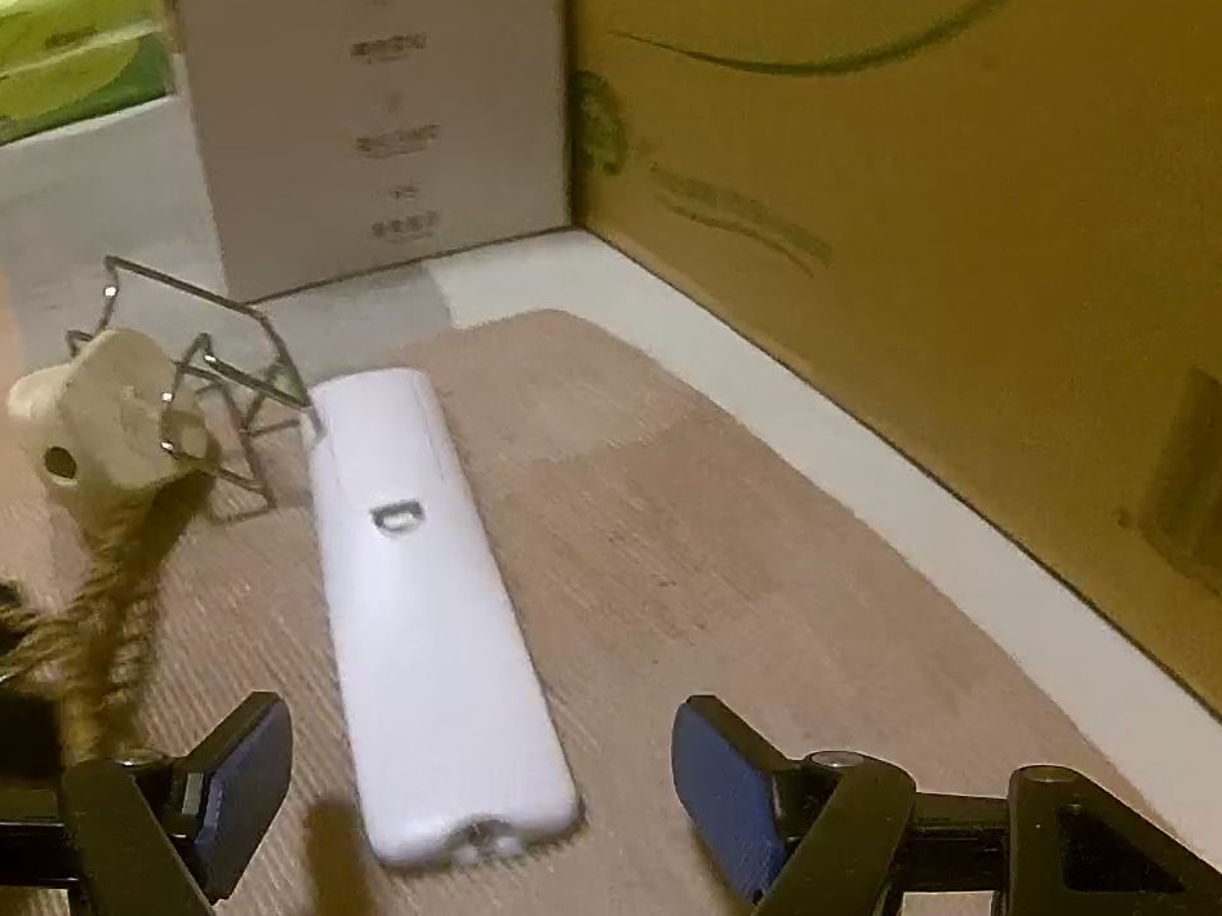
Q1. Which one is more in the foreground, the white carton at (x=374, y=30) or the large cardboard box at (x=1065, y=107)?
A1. the large cardboard box

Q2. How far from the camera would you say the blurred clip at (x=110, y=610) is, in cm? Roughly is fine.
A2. 21 cm

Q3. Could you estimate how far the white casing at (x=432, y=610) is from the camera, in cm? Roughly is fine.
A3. 20 cm

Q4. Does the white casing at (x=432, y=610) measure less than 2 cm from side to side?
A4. no

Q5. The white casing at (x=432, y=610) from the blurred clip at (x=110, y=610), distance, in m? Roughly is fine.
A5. 0.08 m

